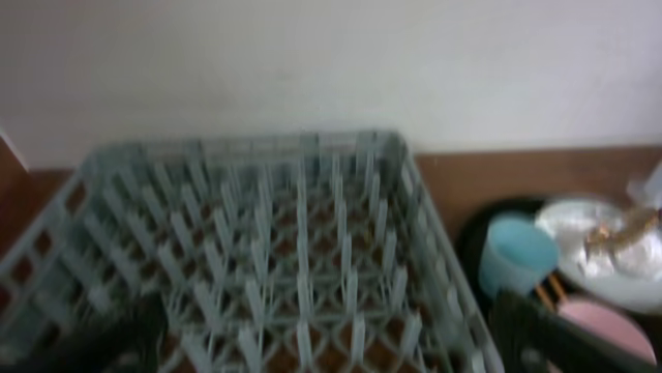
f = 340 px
Find a blue cup and give the pixel. Write absent for anything that's not in the picture.
(516,254)

